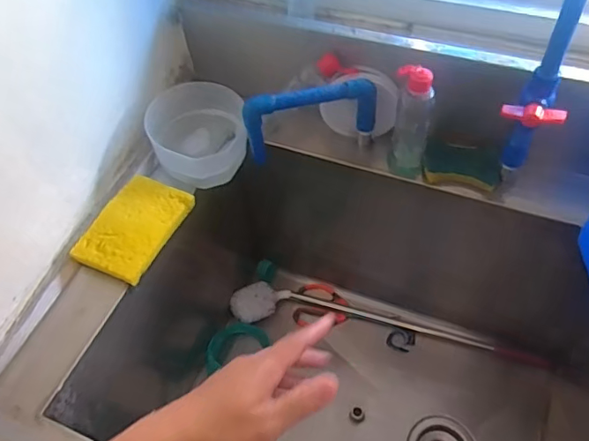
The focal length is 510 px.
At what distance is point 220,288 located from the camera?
1030mm

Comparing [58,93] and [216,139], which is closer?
[58,93]

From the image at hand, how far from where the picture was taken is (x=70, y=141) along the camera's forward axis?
2.088ft

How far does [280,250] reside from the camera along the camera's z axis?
1074mm

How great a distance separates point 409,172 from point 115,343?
58.5 cm

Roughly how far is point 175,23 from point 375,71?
321 millimetres

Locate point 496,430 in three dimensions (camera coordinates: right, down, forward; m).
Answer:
(0.377, 0.391, 0.943)

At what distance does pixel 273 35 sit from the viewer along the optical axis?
2.314 feet

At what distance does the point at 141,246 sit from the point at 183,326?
40.6cm

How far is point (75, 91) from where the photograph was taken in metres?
0.632

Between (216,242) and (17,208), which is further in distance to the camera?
(216,242)

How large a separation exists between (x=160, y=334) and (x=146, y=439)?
63.6 centimetres

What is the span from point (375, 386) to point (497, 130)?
0.511m

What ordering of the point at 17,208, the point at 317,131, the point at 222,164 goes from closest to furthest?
the point at 17,208
the point at 222,164
the point at 317,131

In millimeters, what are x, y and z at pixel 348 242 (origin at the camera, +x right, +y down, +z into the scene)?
(115, 46, 1079)

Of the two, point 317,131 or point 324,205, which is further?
point 324,205

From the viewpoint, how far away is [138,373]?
3.091 ft

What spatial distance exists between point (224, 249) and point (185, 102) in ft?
1.204

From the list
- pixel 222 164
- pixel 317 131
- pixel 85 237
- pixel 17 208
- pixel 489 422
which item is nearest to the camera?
pixel 17 208

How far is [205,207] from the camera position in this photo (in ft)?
3.184

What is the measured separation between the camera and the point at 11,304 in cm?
58.3

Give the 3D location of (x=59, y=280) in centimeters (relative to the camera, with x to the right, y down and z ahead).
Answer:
(-29.5, 7.5, 63.6)

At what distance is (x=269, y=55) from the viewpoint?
0.731 metres
